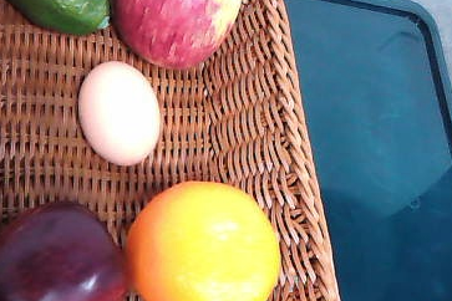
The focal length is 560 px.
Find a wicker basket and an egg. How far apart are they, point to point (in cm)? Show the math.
Wicker basket: at (4, 149), depth ~ 30.4 cm
Egg: at (117, 103), depth ~ 29.6 cm
Difference across the image ~ 6.6 cm
Depth difference = 30.4 - 29.6 = 0.8 cm
Distance = sqrt(difference across the image**2 + depth difference**2) = sqrt(6.6**2 + 0.8**2) = 6.6 cm
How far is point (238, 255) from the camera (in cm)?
26.5
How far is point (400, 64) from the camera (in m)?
0.456
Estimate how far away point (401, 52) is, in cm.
46.0
